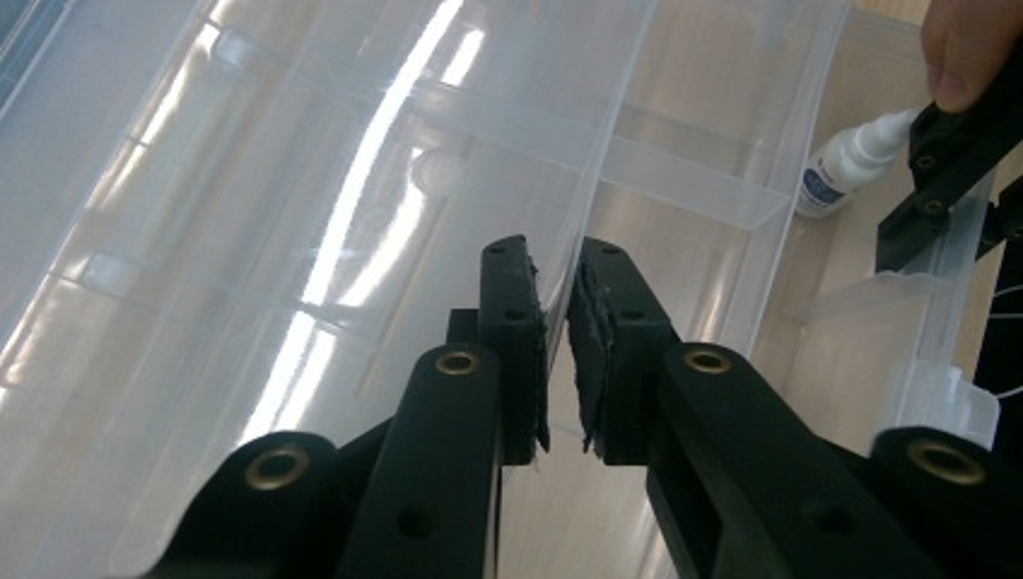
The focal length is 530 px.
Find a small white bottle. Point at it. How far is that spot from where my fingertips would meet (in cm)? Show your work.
Where the fingertips would meet: pixel (555, 324), depth ≈ 11.4 cm
Small white bottle: pixel (848, 162), depth ≈ 24.7 cm
Ahead = object depth - fingertip depth = 24.7 - 11.4 = 13.3 cm
Right of the fingertips ≈ 15.0 cm
Down from the fingertips ≈ -6.8 cm
Straight-line distance = √(ahead² + right² + down²) = √(13.3² + 15.0² + (-6.8)²) = 21.2 cm
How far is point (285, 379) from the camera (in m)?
0.28
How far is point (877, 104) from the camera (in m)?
0.31
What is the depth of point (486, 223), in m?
0.29
